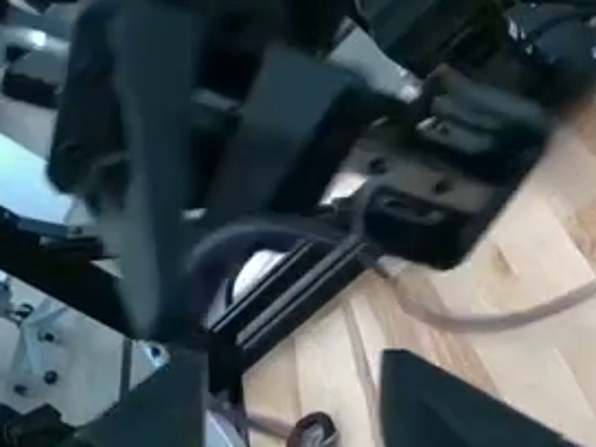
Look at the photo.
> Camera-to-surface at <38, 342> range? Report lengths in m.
3.635 meters.
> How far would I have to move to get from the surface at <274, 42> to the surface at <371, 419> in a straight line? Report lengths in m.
0.404 meters.
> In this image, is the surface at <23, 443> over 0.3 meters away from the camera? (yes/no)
Yes.
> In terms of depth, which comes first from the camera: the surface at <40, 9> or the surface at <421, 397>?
The surface at <421, 397>.
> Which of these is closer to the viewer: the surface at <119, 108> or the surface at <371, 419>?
The surface at <119, 108>.
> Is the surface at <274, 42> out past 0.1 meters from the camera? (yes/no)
Yes.
